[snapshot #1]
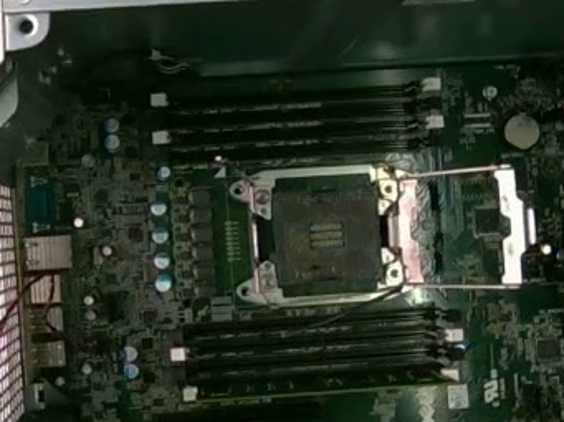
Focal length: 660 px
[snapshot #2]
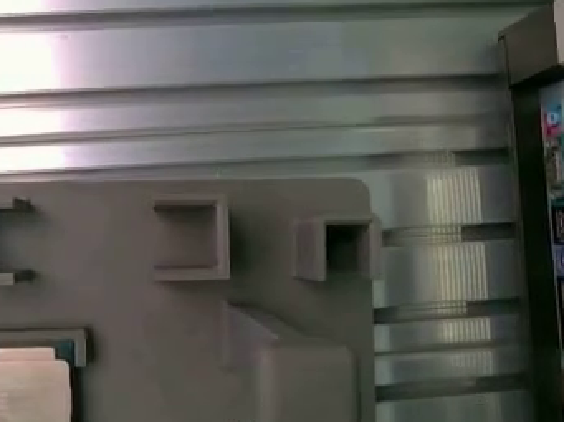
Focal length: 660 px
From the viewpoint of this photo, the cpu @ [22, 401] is 0.288m away.
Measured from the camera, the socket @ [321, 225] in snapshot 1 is 0.370m away.
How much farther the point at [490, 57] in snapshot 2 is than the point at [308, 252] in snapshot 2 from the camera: 0.057m.
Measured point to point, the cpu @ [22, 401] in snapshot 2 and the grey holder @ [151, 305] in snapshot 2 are 0.075m apart.
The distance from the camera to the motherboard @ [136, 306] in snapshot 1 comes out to 0.353m.
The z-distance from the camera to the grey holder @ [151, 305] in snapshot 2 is 0.318m.
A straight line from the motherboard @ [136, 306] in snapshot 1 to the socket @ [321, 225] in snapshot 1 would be 0.111m long.
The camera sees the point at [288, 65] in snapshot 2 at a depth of 0.343m.
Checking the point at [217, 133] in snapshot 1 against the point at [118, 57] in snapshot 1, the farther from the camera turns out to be the point at [217, 133] in snapshot 1.
